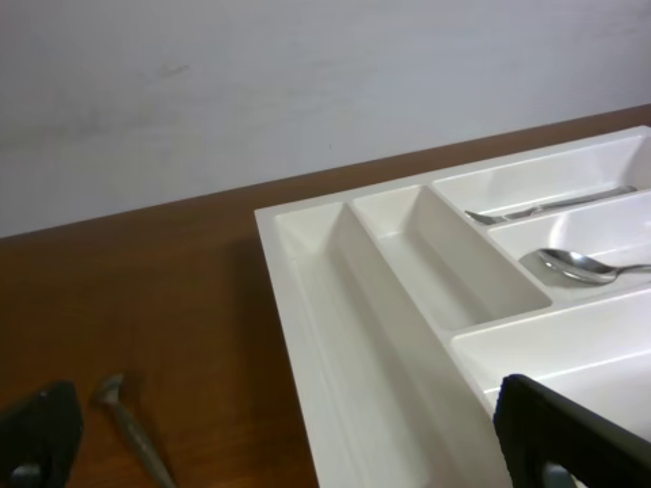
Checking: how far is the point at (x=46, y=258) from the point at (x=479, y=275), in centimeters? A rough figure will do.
It comes to 48cm.
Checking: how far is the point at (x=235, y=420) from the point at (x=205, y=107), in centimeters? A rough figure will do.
It comes to 40cm.
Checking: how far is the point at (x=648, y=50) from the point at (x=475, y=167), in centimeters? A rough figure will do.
It comes to 43cm.
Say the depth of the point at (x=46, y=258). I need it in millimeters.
Approximately 500mm.
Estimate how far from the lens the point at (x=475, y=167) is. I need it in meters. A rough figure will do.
0.46m.
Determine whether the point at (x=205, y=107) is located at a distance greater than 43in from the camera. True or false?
false
